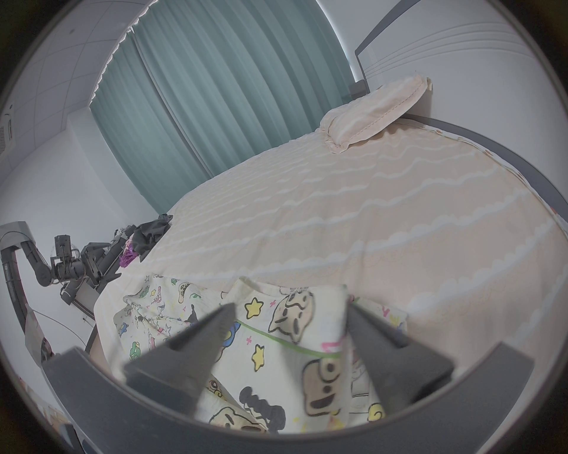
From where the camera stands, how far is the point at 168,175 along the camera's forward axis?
1677 millimetres

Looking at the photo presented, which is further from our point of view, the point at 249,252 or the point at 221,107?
the point at 221,107

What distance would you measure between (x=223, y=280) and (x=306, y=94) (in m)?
1.52

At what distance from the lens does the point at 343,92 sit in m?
1.01

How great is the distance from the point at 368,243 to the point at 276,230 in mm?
154

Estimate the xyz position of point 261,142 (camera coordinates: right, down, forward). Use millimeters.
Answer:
(-219, -827, 1363)

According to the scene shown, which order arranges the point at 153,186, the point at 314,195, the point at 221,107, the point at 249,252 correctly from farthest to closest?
the point at 153,186, the point at 221,107, the point at 314,195, the point at 249,252

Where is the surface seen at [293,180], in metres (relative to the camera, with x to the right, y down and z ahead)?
(0.026, -0.129, 0.410)

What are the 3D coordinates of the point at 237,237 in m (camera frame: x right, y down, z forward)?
(-0.097, 0.021, 0.313)

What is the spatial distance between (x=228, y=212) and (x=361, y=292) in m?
0.42

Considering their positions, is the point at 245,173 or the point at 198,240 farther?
the point at 245,173

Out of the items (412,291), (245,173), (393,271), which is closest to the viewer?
(412,291)

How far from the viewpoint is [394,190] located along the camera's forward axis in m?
0.21

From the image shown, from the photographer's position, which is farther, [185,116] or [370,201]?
[185,116]

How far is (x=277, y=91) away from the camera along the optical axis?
104.1cm

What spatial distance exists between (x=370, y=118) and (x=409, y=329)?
0.56m

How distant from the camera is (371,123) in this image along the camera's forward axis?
0.40 m

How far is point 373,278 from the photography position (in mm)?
137

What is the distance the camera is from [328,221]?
0.23 m

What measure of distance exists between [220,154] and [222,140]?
162 millimetres

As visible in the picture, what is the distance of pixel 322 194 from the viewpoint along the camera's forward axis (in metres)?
0.29

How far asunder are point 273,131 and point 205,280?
4.703 ft

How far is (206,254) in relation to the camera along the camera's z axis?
31.8 cm
